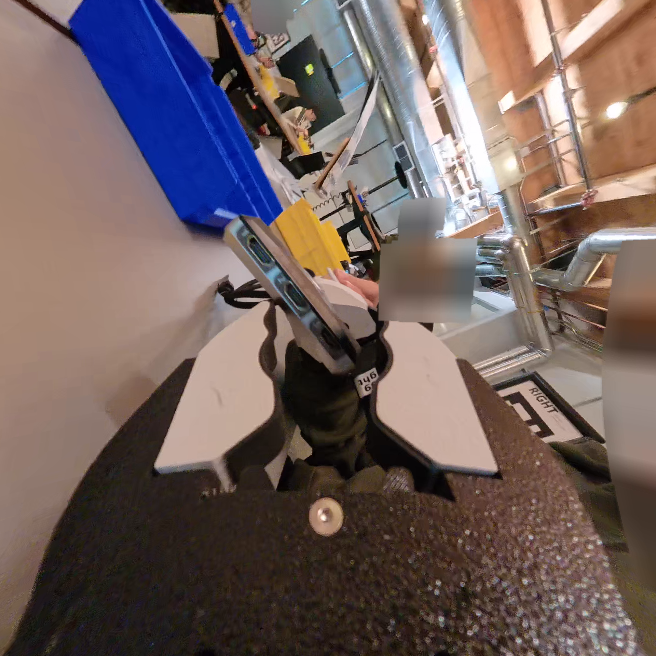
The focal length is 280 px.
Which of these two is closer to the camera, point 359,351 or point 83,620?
point 83,620

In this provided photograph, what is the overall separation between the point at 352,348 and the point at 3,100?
1.147 ft

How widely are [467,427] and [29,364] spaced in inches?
9.38

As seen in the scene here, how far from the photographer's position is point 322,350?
0.148 metres

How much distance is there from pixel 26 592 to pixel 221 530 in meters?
0.175

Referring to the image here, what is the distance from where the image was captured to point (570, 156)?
3157mm

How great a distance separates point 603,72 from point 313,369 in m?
4.022

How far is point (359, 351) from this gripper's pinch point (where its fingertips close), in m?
0.032

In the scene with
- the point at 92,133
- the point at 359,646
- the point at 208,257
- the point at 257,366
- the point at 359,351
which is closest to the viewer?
the point at 359,646

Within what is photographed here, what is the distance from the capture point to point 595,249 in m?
2.376

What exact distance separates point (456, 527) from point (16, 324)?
250mm

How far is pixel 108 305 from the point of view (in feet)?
0.760

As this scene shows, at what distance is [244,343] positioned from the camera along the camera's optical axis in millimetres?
97

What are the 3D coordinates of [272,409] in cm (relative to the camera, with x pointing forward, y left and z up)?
(7.3, 1.5, -2.2)

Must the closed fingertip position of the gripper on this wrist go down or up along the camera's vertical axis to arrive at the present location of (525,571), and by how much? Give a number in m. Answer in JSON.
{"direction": "down", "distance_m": 0.049}

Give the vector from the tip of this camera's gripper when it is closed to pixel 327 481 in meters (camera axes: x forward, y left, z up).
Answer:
(0.222, 0.000, -0.214)

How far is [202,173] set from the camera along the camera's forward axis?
35.7cm

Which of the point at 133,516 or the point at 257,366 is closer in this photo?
the point at 133,516

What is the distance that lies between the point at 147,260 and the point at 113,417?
17.3cm

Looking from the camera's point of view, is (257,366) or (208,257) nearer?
(257,366)

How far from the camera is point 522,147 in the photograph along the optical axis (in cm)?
328.1

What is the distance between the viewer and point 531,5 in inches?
110.26

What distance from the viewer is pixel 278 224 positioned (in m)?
0.808

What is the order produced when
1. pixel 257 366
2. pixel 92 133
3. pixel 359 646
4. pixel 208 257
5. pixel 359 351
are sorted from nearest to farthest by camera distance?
pixel 359 646 → pixel 257 366 → pixel 359 351 → pixel 92 133 → pixel 208 257

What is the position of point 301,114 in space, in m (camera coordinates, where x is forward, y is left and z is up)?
(4.093, 0.389, 3.173)

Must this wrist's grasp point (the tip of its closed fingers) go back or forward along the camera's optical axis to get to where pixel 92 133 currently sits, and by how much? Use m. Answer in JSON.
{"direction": "forward", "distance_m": 0.159}

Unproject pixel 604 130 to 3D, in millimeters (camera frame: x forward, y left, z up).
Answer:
(2664, -2677, 1913)
